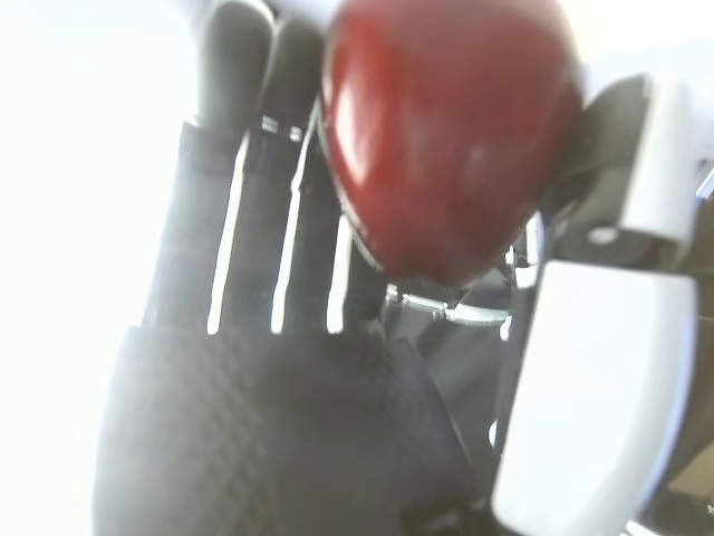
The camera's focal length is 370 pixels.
1. From the camera, how far is the spot at x=472, y=354?
1006 mm
